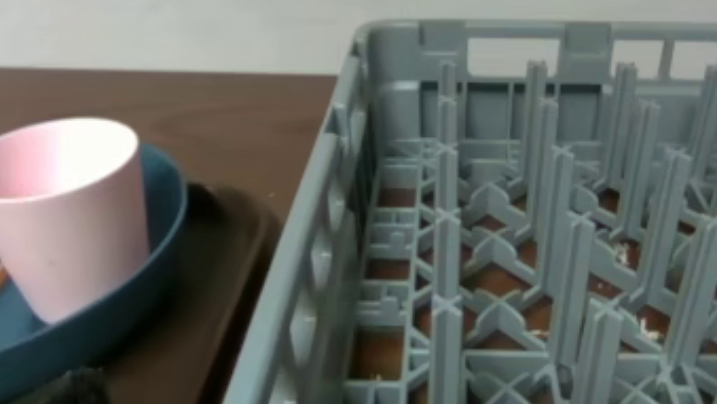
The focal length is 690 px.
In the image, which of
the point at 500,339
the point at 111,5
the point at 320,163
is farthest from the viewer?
the point at 111,5

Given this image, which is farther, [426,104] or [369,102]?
[426,104]

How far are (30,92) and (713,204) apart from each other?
0.548 m

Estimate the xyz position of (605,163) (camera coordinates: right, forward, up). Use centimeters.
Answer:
(16.2, 43.3, 2.5)

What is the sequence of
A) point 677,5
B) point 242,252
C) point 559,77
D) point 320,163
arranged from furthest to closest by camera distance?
point 677,5 > point 559,77 > point 242,252 > point 320,163

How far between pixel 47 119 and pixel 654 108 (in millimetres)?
458

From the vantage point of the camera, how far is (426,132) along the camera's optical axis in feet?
1.527

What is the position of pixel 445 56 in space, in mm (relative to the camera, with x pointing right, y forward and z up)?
(58, 442, 96)

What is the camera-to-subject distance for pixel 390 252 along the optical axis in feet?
1.250

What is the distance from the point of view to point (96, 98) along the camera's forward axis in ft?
1.959

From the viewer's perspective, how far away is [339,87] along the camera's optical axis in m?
0.358

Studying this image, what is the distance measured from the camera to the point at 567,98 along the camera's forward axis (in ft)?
1.433

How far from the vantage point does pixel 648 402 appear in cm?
26.9

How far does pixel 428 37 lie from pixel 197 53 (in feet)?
0.893

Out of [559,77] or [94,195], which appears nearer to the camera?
[94,195]

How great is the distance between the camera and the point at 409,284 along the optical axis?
1.151 feet

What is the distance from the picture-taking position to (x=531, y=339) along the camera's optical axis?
0.313 meters

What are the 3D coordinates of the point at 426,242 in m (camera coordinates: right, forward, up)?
(0.039, 0.385, -0.022)

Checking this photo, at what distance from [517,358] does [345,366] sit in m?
0.076

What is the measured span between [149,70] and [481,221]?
37.9 cm

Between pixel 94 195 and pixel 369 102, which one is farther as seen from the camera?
pixel 369 102

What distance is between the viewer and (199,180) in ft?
1.569

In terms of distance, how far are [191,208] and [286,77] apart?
219mm
